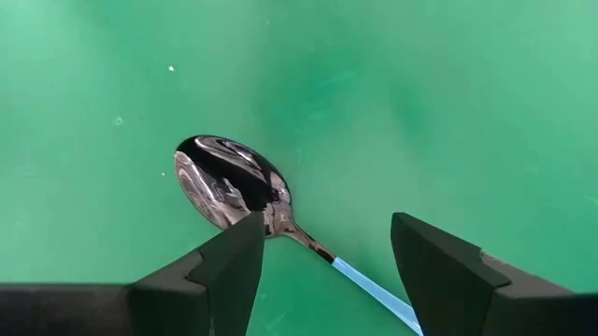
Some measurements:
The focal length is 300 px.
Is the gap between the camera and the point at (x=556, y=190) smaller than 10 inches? yes
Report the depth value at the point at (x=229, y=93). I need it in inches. 7.2 inches
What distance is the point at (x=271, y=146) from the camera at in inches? 6.7 inches
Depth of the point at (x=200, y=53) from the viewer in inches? 7.5 inches
